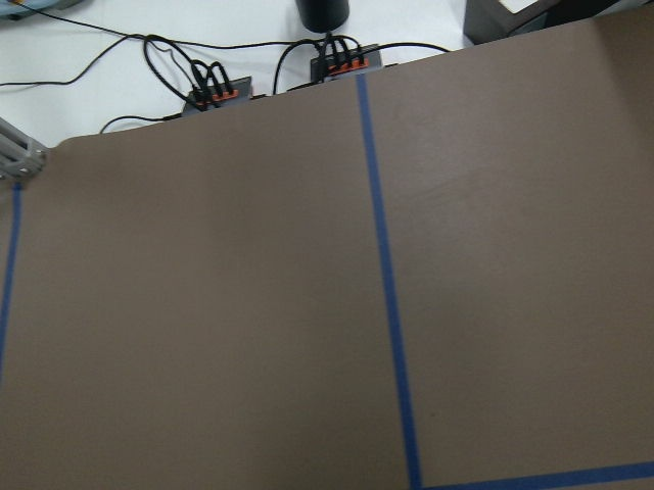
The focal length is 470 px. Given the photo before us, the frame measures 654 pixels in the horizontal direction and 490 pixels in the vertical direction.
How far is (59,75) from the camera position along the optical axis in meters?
0.74

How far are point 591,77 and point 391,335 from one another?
1.016 ft

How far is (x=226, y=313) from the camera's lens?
17.48 inches

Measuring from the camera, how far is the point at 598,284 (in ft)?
1.27

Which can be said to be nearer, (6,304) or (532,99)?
(532,99)

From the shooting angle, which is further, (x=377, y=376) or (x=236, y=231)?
(x=236, y=231)

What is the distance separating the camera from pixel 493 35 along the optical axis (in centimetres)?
54.4

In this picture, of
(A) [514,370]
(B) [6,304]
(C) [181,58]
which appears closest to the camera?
(A) [514,370]

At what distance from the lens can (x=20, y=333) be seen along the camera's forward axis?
0.48 m

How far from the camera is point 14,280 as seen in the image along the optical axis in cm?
50.4

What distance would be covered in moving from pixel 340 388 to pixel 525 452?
0.15m

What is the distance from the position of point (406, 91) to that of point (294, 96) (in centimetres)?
11.8

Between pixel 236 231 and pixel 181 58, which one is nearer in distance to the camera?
pixel 236 231

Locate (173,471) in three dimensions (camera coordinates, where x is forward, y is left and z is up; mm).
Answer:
(408, 133, -198)

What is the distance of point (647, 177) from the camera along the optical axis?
0.41 metres

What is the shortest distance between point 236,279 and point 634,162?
374mm

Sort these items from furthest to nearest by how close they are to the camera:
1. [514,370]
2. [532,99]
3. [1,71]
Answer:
[1,71]
[532,99]
[514,370]

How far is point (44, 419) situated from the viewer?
1.466ft

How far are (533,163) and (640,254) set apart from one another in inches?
4.56

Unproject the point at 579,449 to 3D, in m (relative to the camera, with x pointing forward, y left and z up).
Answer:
(0.353, -0.190, -0.156)

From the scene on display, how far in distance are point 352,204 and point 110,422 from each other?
0.989ft

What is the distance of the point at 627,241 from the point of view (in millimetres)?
393

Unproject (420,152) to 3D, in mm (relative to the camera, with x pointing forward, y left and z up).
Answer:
(457, -90, 88)
